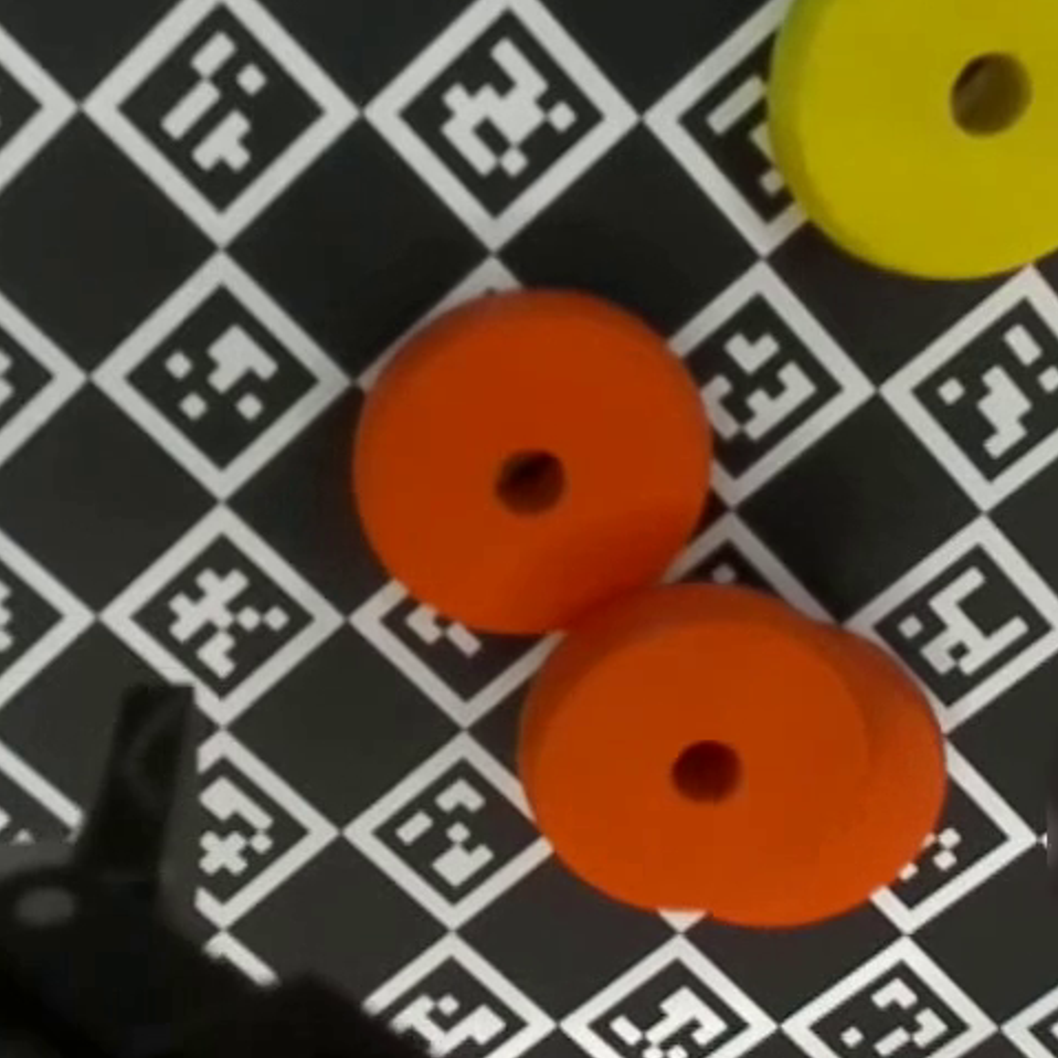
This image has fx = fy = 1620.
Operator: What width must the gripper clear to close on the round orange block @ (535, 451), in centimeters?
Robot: 3.7 centimeters wide.
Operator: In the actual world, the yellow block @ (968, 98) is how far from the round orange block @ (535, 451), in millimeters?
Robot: I'd say 55 millimeters.
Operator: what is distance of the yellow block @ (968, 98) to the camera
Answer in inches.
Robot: Depth: 6.2 inches.
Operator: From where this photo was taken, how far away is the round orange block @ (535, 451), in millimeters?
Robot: Around 174 millimeters.
